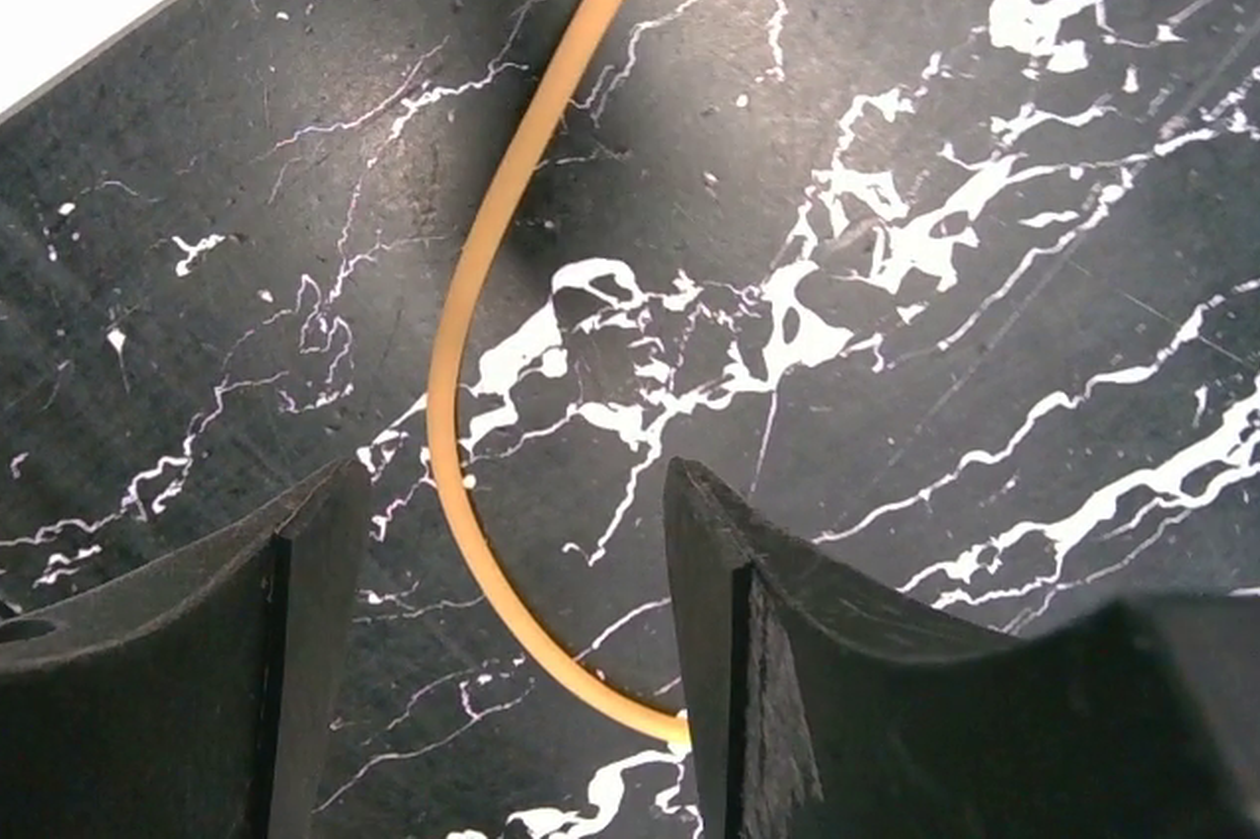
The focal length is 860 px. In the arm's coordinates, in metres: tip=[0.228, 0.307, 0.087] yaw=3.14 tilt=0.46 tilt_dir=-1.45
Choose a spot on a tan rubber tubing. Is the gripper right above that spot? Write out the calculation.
Tan rubber tubing: at (453, 366)
Going straight down, the gripper lands at: (537, 329)
Offset right in the image ≈ -0.021 m
Offset up in the image ≈ -0.009 m
Image right, in the arm's axes = (cos(yaw), sin(yaw)) = (cos(3.14), sin(3.14)) = (-1.000, 0.002)
Image up, in the arm's axes = (-sin(yaw), cos(yaw)) = (-0.002, -1.000)
Move = offset right × image right + offset up × image up = -0.021 × (-1.000, 0.002) + (-0.009) × (-0.002, -1.000) = (0.021, 0.009) m
Goal = tip + move = (0.228, 0.307) + (0.021, 0.009) = (0.249, 0.316) m
Distance to move = √(0.021² + 0.009²) = 0.023 m
Lined up (within 0.02 m)? 0.023 ≥ 0.02, so no
